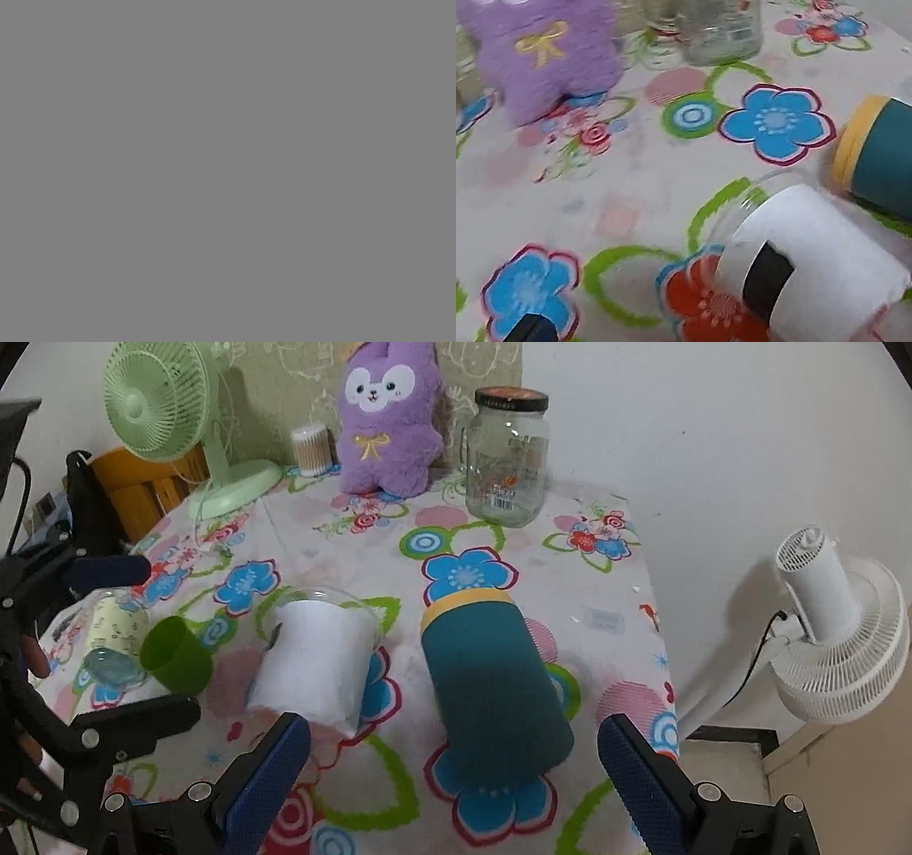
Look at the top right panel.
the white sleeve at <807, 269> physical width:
7.1 centimeters
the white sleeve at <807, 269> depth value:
17.8 centimeters
